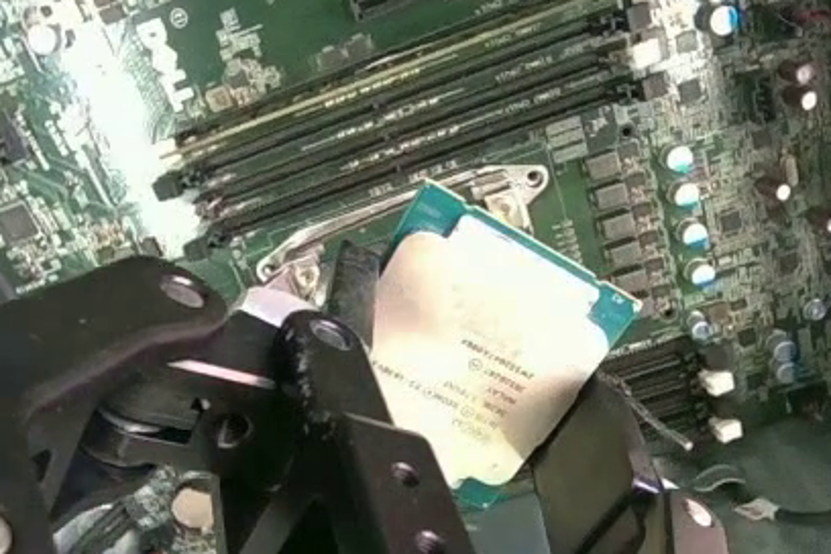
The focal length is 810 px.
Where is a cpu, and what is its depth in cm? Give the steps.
Location: (493, 347)
Edges: (378, 281), (565, 411)
Apparent span = sqrt((565 - 378)^2 + (411 - 281)^2) = 228 px
True span ≈ 4.2 cm
Depth = focal length * true span / apparent span = 810 * 4.2 / 228 = 14.9 cm
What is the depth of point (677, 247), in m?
0.28
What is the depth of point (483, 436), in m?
0.15
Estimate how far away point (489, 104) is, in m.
0.25
